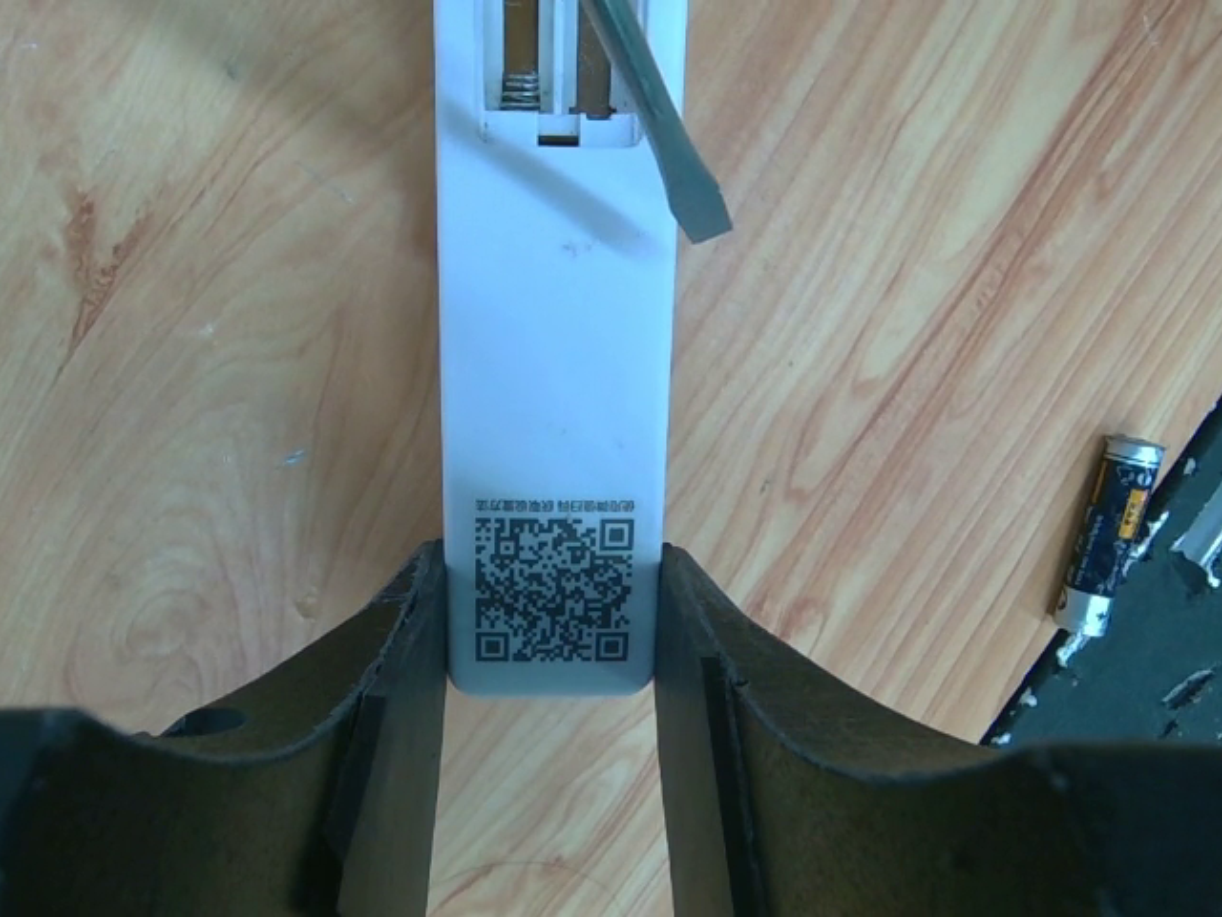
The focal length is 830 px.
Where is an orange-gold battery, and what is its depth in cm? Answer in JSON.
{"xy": [1129, 463], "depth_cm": 16.7}
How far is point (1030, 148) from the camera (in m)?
0.156
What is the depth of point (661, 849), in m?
0.177
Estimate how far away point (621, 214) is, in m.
0.120
